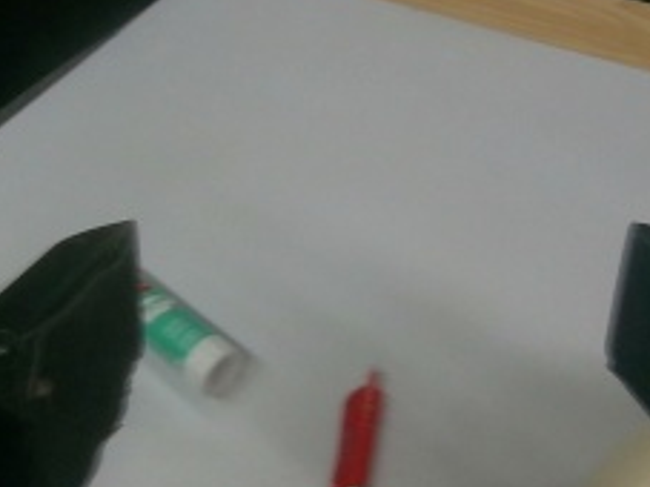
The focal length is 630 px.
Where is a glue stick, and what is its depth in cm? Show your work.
Location: (187, 342)
Edges: (165, 361), (198, 318)
Size in pixels = √((198 − 165)² + (361 − 318)²) = 54 px
True size ≈ 2.5 cm
Distance from the camera = focal length × true size / size in pixels = 630 × 2.5 / 54 = 29.2 cm
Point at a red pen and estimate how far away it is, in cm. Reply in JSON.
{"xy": [362, 405], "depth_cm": 27.0}
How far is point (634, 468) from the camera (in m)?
0.160
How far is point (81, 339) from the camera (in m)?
0.076
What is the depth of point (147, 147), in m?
0.406
